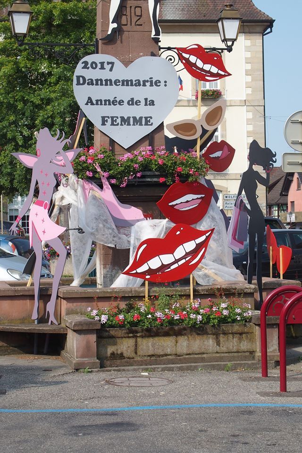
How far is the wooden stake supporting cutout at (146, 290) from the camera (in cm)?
936.7
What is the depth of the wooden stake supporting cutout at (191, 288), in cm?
947.7
